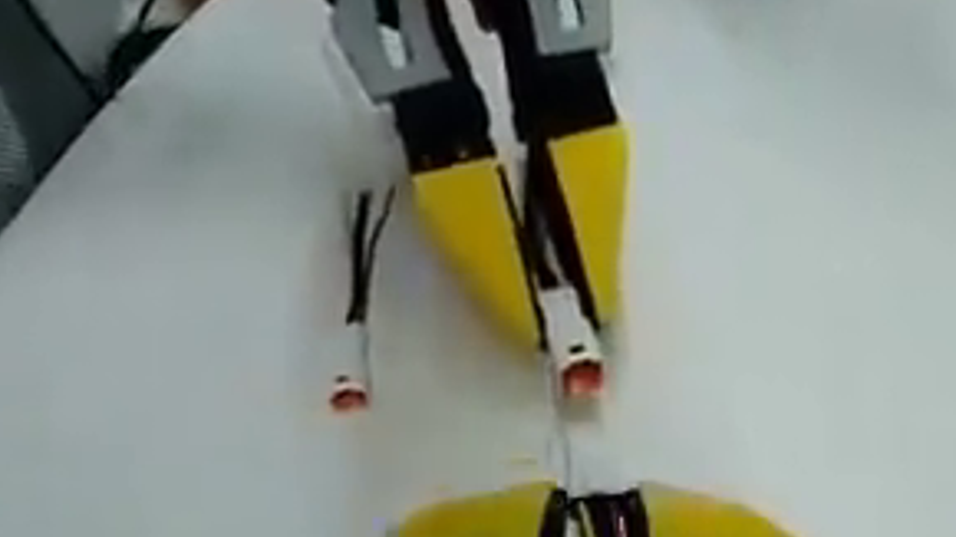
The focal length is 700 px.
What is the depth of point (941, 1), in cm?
46.9
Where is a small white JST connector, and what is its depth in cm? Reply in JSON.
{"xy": [568, 337], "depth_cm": 16.7}
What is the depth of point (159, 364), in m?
0.181
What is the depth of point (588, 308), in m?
0.173
